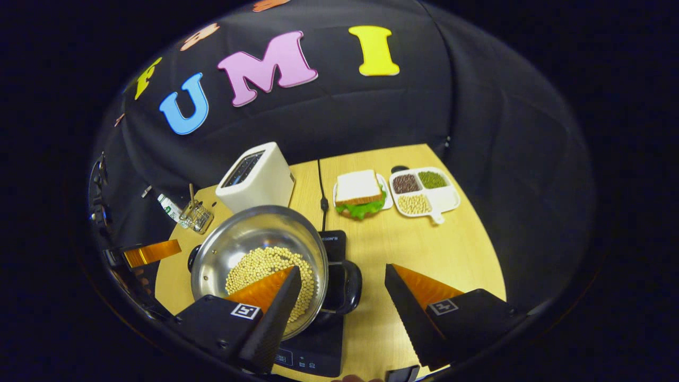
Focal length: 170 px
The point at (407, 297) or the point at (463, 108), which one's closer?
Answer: point at (407, 297)
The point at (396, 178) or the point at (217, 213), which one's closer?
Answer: point at (396, 178)
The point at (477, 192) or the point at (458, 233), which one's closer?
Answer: point at (458, 233)
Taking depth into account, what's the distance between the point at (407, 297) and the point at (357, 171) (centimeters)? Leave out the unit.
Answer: 43.7
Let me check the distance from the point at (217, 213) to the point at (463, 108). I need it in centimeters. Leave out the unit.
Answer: 114.4
